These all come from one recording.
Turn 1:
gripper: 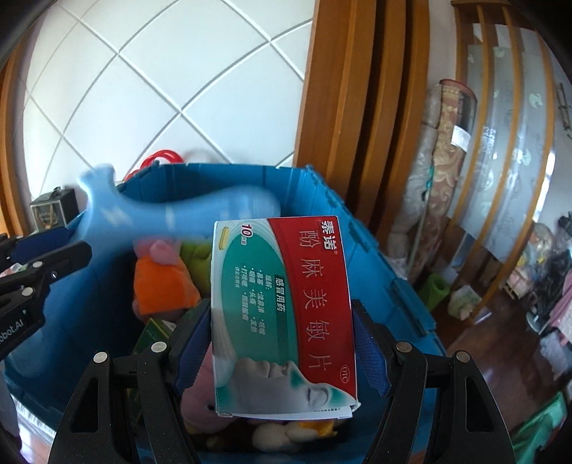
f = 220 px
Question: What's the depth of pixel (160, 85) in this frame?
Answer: It's roughly 0.550 m from the lens.

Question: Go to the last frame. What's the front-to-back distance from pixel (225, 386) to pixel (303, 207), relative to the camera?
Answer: Depth difference is 0.409 m.

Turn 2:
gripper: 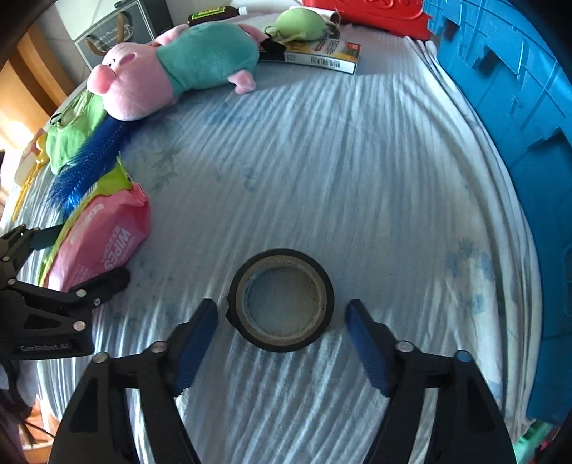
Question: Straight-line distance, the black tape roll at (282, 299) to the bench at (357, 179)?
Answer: Straight line: 0.099 m.

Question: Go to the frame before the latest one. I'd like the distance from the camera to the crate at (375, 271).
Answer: 0.214 m, roughly.

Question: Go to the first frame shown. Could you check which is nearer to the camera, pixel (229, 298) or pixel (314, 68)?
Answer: Pixel (229, 298).

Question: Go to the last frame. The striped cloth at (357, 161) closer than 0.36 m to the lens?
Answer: Yes

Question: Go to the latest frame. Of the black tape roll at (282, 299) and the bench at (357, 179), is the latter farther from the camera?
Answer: Yes

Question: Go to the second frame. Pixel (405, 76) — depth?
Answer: Looks like 0.196 m.

